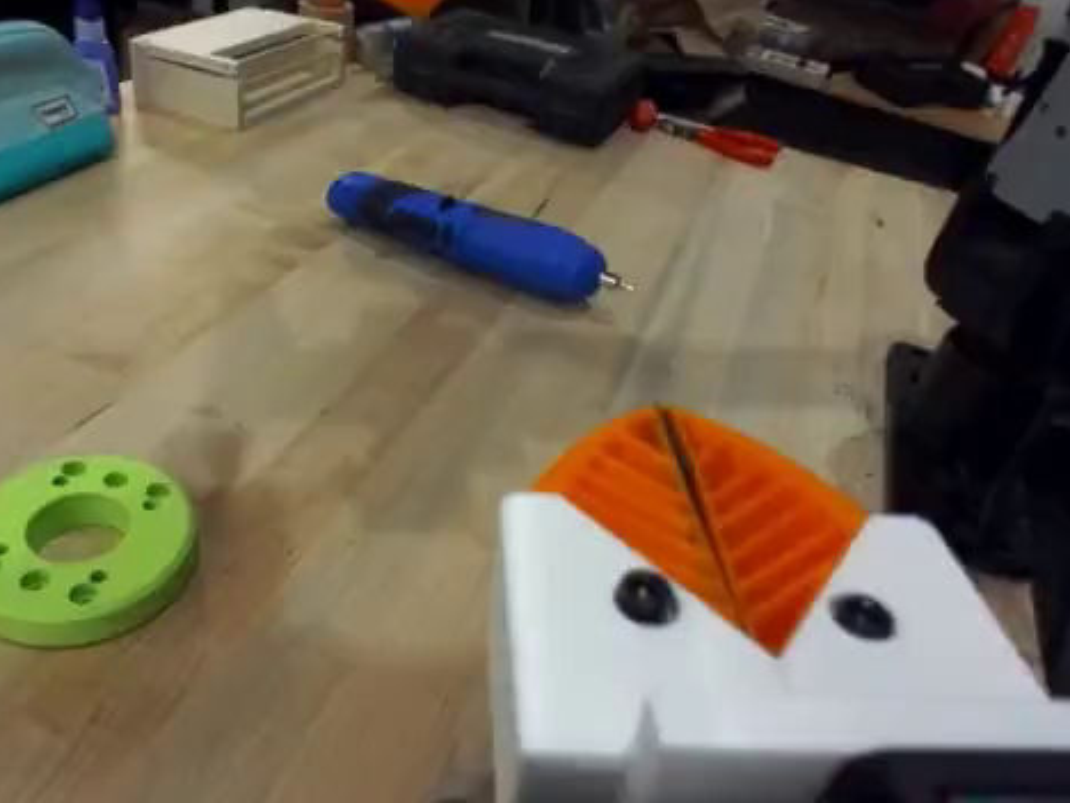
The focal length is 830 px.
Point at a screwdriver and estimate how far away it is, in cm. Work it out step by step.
Pixel: (494, 243)
Edges: (331, 189), (632, 289)
Size in pixels = sqrt((632 - 331)^2 + (289 - 189)^2) = 317 px
Real size ≈ 22.8 cm
Distance = focal length * real size / size in pixels = 830 * 22.8 / 317 = 59.7 cm
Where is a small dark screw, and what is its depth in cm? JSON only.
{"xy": [645, 605], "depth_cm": 11.1}
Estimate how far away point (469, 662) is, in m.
0.334
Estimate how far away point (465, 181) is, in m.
0.714
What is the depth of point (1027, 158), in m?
0.373
